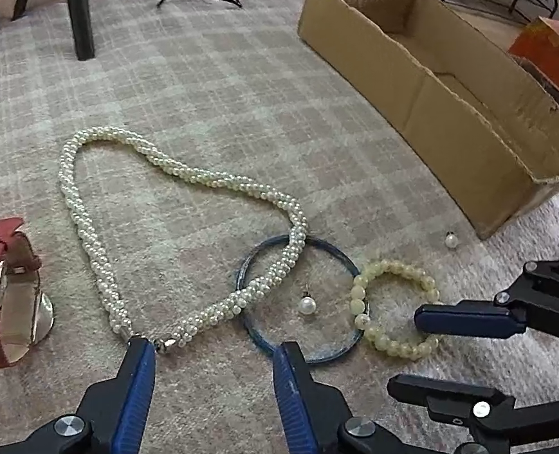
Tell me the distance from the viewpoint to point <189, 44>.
about 30.7 cm
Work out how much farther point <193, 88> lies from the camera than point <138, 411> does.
about 18.3 cm
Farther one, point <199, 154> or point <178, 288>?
point <199, 154>
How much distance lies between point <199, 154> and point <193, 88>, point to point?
about 6.8 cm
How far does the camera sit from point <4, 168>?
about 19.4 cm
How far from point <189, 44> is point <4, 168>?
about 18.8 cm
